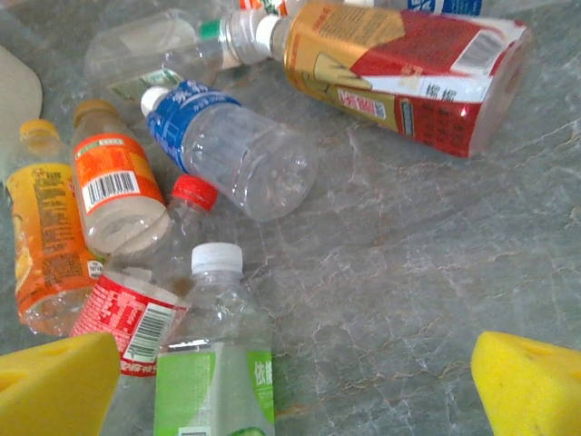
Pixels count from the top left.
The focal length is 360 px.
Query: Were the red-label bottle seen at column 136, row 310 moved across to the gripper's other side, would it appear right of the gripper in the image?
Result: Yes.
Query: For someone behind the camera facing the same way, is the red-label bottle seen at column 136, row 310 on their right-hand side?
Result: No.
